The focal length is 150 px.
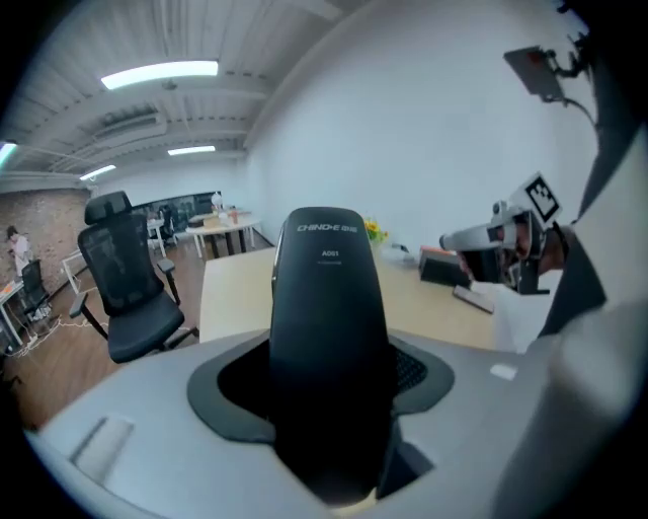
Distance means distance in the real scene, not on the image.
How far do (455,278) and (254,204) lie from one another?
412.4cm

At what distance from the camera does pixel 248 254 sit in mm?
790

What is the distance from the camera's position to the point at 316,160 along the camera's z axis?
52.37 inches

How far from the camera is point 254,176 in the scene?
3.179m

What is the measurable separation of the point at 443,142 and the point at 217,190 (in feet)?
17.343

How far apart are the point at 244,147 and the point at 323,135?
3.938m

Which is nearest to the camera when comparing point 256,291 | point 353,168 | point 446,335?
point 446,335

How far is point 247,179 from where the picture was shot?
12.391 ft

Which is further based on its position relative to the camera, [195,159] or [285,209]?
[195,159]

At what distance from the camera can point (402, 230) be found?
835 millimetres

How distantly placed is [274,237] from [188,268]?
1641mm

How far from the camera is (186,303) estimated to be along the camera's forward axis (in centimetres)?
136.4

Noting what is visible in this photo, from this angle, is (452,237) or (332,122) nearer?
(452,237)

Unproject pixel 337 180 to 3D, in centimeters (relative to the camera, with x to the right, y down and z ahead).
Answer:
(10.5, -63.6, 117.4)

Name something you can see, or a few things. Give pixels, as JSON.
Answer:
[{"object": "desk telephone", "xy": [329, 305]}]

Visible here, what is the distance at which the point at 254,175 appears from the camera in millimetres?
3158

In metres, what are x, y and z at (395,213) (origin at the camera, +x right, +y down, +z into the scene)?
(0.423, -0.270, 0.849)

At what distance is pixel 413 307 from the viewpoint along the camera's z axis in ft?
1.336
